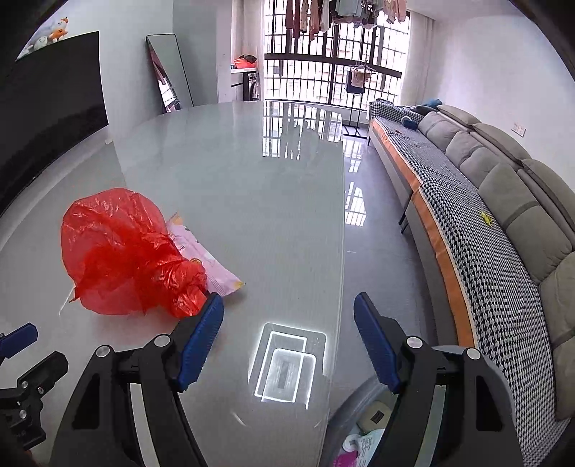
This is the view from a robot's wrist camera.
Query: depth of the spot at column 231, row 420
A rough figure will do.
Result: 12 cm
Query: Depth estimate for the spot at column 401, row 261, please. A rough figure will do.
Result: 123 cm
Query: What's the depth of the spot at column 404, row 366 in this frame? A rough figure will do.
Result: 6 cm
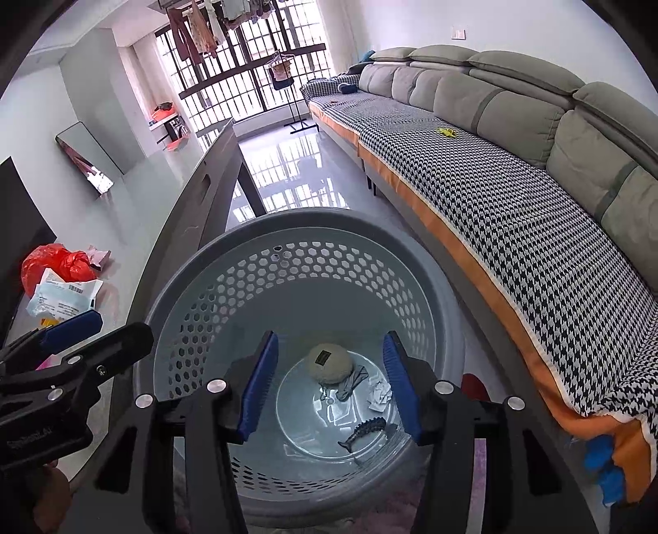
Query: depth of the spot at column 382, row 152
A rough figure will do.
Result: 94 cm
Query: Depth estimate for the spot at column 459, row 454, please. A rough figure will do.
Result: 5 cm
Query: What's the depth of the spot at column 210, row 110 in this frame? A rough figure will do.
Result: 286 cm
